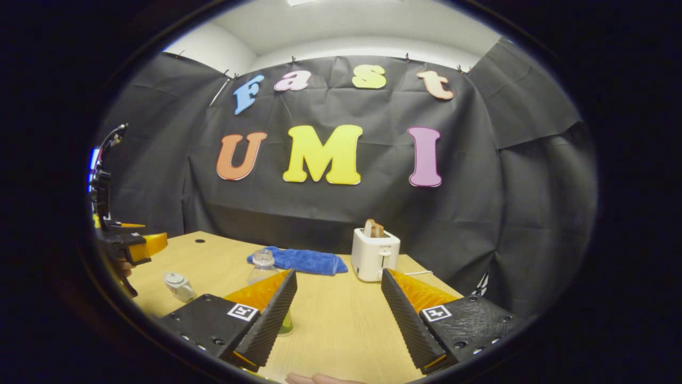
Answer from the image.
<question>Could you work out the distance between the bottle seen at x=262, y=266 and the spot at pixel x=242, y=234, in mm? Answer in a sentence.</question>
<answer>The vector from the bottle seen at x=262, y=266 to the spot at pixel x=242, y=234 has a length of 720 mm.</answer>
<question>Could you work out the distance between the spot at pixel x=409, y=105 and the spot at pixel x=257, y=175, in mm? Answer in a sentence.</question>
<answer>The vector from the spot at pixel x=409, y=105 to the spot at pixel x=257, y=175 has a length of 895 mm.</answer>
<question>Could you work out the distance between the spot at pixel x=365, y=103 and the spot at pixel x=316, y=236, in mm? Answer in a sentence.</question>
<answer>The vector from the spot at pixel x=365, y=103 to the spot at pixel x=316, y=236 has a length of 793 mm.</answer>
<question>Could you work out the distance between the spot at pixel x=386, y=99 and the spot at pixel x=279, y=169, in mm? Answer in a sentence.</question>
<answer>The vector from the spot at pixel x=386, y=99 to the spot at pixel x=279, y=169 has a length of 699 mm.</answer>
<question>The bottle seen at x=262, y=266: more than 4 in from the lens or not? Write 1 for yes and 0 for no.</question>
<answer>1</answer>
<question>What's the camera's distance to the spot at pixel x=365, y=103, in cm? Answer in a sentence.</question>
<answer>Looking through the camera, the spot at pixel x=365, y=103 is about 77.3 cm away.</answer>
